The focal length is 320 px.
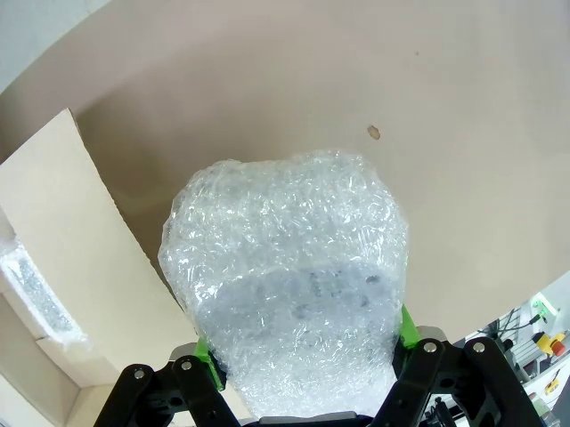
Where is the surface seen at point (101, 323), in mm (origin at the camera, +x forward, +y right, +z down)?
(247, -164, 95)

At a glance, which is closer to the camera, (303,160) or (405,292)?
(303,160)

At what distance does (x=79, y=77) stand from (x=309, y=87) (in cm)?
23.7

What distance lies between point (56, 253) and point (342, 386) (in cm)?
23.8

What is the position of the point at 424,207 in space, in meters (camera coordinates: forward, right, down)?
(0.342, 0.158, -0.011)

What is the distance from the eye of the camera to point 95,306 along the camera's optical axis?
0.240m

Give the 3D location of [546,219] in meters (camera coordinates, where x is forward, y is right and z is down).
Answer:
(0.361, 0.384, 0.002)

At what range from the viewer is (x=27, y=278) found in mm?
289

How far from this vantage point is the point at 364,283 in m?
0.095

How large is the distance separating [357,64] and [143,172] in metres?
0.238

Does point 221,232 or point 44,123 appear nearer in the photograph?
point 221,232

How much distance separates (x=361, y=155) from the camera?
0.315m

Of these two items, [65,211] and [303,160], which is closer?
[303,160]

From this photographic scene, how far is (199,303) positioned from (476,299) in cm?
44.4

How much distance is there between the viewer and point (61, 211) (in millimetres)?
205

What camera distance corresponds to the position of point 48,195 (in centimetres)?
19.9

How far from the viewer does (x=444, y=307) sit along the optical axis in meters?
0.404

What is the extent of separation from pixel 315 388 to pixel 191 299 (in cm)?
6.7

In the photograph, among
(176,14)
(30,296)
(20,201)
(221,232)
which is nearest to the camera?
(221,232)

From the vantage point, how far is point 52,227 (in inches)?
8.25

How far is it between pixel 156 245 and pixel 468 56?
0.402 meters

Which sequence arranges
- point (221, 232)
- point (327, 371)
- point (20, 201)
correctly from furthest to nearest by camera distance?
point (20, 201) → point (327, 371) → point (221, 232)

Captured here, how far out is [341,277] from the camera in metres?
0.093
